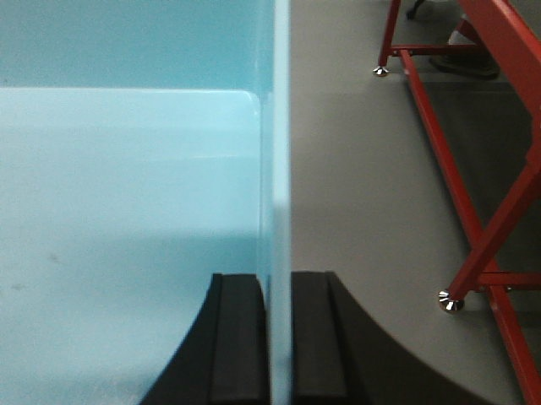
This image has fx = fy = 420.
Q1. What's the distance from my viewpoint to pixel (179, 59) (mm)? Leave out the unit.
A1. 234

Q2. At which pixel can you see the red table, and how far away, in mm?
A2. (482, 152), 1718 millimetres

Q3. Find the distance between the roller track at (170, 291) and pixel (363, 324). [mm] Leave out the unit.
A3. No roller track in view

